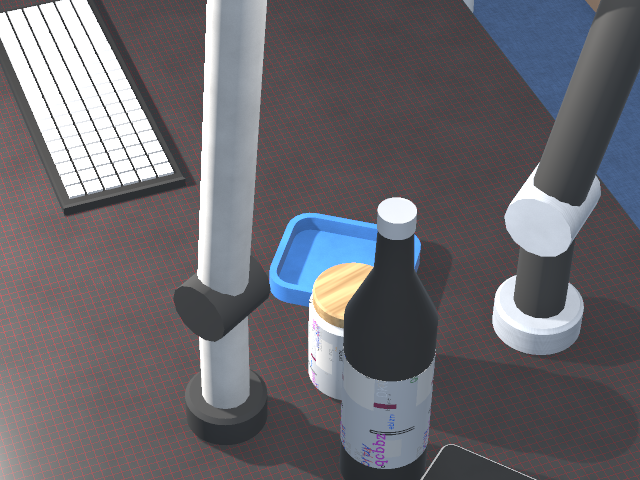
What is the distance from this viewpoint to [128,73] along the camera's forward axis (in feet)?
6.122

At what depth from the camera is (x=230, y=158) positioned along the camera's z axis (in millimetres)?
1270

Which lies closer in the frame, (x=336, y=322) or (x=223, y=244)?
(x=223, y=244)

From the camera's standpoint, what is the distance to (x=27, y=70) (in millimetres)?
1863

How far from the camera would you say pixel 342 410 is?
1419 millimetres

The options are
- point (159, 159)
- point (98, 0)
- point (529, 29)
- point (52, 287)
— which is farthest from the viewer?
point (529, 29)

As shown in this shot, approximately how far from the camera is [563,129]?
1.414m

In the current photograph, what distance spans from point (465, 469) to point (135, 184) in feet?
1.594

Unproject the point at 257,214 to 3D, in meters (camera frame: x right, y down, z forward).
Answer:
(-0.064, -0.026, 1.718)

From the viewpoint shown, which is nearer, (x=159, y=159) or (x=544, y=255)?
(x=544, y=255)

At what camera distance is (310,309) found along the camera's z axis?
149.3 cm

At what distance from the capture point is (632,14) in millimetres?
1306

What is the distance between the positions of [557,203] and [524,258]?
0.288 feet

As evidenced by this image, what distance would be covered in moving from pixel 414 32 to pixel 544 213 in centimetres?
54.2

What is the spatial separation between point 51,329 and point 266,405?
238 millimetres

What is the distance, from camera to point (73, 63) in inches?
73.75

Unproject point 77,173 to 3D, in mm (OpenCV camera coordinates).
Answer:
(-252, -69, 1741)

